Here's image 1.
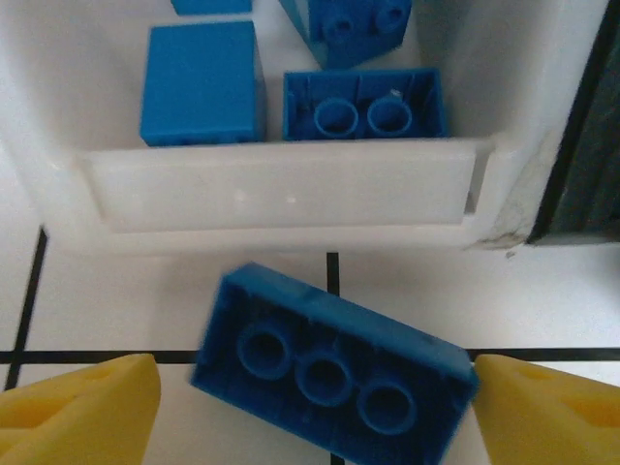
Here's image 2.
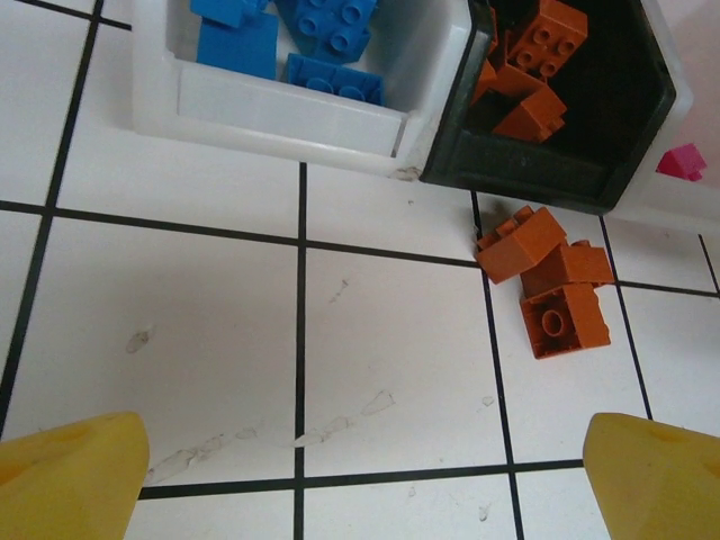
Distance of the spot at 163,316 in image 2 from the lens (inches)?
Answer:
Around 6.7 inches.
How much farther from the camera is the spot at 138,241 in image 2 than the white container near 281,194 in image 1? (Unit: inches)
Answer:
3.4 inches.
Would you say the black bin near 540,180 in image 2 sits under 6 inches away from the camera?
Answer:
Nope.
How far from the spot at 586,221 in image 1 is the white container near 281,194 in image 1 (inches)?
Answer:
Around 2.9 inches.
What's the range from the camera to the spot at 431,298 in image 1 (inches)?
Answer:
Around 4.8 inches.
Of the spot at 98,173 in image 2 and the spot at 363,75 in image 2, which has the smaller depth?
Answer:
The spot at 98,173 in image 2.
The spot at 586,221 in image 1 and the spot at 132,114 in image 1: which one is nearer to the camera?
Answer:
The spot at 586,221 in image 1.
